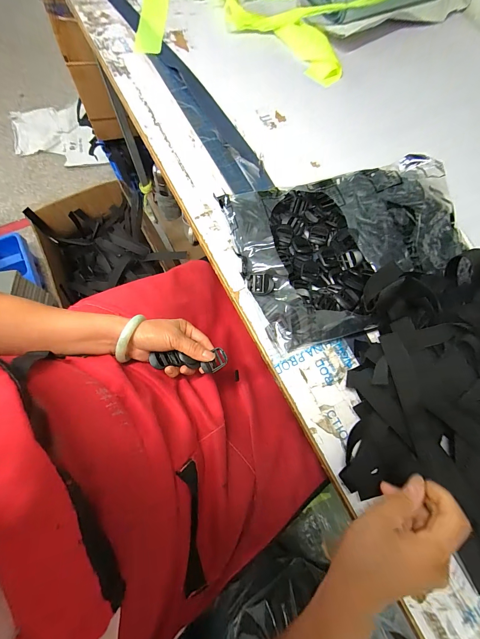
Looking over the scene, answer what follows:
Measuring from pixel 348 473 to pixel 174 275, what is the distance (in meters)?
0.405

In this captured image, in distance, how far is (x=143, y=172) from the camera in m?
1.069

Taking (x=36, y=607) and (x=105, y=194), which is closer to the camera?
(x=36, y=607)

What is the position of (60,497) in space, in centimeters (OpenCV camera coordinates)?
(-11.2, 11.2, 17.2)

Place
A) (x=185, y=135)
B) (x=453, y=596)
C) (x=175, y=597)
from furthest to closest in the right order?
(x=185, y=135) > (x=453, y=596) > (x=175, y=597)

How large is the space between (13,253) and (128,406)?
3.860 ft

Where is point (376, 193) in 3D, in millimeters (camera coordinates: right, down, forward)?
(219, -203, 439)

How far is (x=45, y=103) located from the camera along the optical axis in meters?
1.449

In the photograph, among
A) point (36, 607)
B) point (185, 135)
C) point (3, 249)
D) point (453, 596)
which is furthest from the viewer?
point (3, 249)

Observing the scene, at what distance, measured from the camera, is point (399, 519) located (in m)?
0.255

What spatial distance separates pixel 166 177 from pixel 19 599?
0.538 metres

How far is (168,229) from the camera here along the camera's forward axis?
1.091 meters

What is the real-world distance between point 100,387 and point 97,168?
1.440 metres

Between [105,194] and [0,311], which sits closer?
[0,311]

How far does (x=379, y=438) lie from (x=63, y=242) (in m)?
1.058

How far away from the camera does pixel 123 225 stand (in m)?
0.930

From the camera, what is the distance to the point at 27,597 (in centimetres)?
13.7

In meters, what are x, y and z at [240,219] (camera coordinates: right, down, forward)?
(0.000, -0.162, 0.441)

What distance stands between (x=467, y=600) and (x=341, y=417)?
0.811ft

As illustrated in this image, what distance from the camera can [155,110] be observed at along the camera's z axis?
0.541 metres

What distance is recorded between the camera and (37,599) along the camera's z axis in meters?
0.139

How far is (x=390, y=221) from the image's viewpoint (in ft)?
1.383

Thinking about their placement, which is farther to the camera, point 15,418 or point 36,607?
point 15,418
